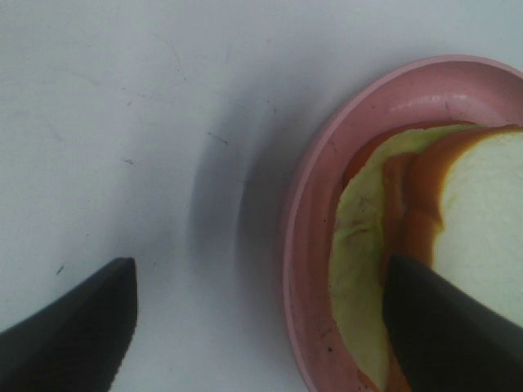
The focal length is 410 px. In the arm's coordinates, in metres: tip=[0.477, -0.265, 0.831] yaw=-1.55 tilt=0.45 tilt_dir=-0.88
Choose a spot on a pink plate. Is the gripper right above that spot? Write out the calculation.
Pink plate: at (472, 89)
Where the gripper would land: (197, 230)
Gap right in the picture ≈ 0.151 m
Gap up in the picture ≈ 0.073 m
Picture right, in the arm's axes = (cos(yaw), sin(yaw)) = (cos(-1.55), sin(-1.55)) = (0.021, -1.000)
Picture up, in the arm's axes = (-sin(yaw), cos(yaw)) = (1.000, 0.021)
Move = gap right × picture right + gap up × picture up = 0.151 × (0.021, -1.000) + 0.073 × (1.000, 0.021) = (0.076, -0.149) m
New position = tip + move = (0.477, -0.265) + (0.076, -0.149) = (0.553, -0.414) m
Length of the move = √(0.076² + (-0.149)²) = 0.167 m
Lined up (within 0.02 m)? 0.167 ≥ 0.02, so no
